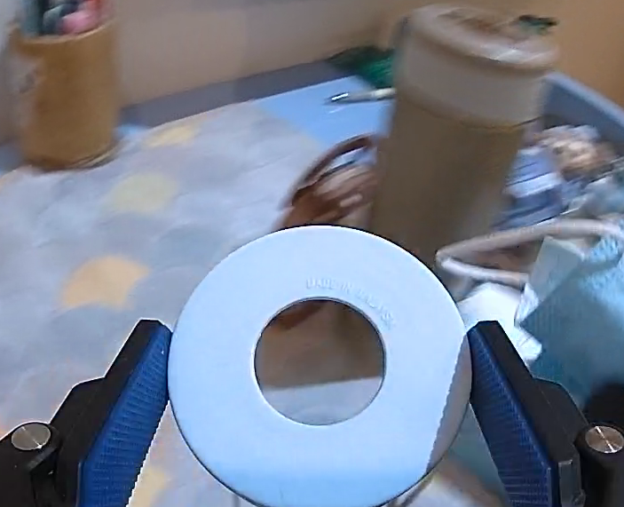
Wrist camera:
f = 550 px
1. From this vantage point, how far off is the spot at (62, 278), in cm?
33.3cm
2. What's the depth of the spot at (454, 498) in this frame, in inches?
10.3in
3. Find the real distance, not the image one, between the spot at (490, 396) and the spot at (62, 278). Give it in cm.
30.3cm
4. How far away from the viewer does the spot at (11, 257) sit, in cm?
33.5cm
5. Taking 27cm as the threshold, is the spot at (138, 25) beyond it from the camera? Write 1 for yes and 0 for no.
1
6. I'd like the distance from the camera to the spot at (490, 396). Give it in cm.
10.4cm
